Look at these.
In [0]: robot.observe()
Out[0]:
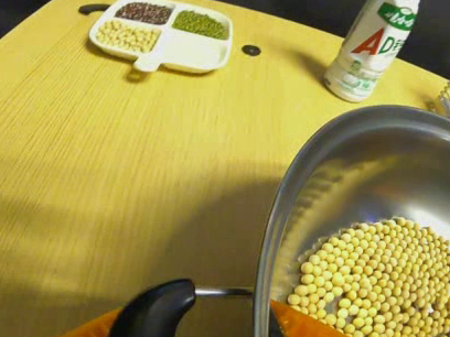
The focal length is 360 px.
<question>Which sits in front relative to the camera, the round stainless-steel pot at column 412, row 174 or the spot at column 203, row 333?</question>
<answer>That's the spot at column 203, row 333.</answer>
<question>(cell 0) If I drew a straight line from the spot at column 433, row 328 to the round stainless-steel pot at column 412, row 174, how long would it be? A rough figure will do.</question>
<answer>The distance is about 13 centimetres.</answer>
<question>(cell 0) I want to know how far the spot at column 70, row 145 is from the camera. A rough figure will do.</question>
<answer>Roughly 25 centimetres.</answer>
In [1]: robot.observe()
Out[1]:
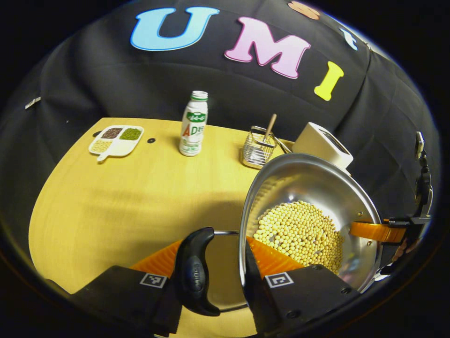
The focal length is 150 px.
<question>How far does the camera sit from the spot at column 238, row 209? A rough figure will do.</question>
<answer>33 centimetres.</answer>
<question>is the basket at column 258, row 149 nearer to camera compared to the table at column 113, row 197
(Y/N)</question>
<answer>N</answer>
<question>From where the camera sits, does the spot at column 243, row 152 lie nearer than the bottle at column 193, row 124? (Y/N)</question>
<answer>N</answer>
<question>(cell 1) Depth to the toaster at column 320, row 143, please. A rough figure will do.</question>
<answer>Approximately 43 centimetres.</answer>
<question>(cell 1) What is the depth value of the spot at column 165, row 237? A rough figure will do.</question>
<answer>Its depth is about 23 centimetres.</answer>
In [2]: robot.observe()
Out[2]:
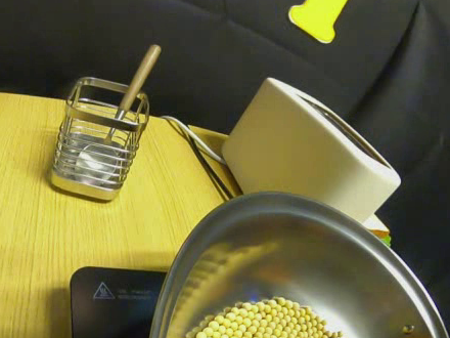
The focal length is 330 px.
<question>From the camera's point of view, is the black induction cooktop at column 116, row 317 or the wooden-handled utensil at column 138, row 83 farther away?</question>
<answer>Looks like the wooden-handled utensil.</answer>
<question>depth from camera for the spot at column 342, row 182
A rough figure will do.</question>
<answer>I'd estimate 32 centimetres.</answer>
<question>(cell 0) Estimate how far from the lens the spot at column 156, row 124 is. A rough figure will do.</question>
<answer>29 centimetres or so.</answer>
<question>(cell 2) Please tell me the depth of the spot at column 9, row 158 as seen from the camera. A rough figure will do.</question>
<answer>About 30 centimetres.</answer>
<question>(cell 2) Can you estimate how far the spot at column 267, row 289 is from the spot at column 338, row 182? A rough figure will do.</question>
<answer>15 centimetres or so.</answer>
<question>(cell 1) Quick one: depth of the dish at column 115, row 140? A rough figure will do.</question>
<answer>The camera is 36 centimetres from the dish at column 115, row 140.</answer>
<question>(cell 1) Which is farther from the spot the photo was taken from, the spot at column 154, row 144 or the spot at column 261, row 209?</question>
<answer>I'd go with the spot at column 154, row 144.</answer>
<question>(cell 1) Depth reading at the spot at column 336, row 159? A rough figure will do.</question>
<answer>Somewhere near 37 centimetres.</answer>
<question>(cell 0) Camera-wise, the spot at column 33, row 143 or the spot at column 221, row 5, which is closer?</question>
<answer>The spot at column 33, row 143 is the nearer one.</answer>
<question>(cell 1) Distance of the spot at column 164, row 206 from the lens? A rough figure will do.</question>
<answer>I'd say 29 centimetres.</answer>
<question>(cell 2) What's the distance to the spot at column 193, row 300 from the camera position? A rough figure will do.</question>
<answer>That's 18 centimetres.</answer>
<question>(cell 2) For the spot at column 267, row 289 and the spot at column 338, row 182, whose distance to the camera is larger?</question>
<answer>That's the spot at column 338, row 182.</answer>
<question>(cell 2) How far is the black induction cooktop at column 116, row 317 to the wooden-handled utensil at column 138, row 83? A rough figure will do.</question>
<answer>I get 27 centimetres.</answer>
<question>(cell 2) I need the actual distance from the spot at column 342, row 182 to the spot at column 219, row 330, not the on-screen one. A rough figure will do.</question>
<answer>Estimated: 21 centimetres.</answer>
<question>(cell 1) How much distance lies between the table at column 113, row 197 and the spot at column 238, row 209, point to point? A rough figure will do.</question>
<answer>Close to 28 centimetres.</answer>
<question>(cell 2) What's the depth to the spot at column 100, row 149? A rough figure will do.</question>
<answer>Roughly 30 centimetres.</answer>
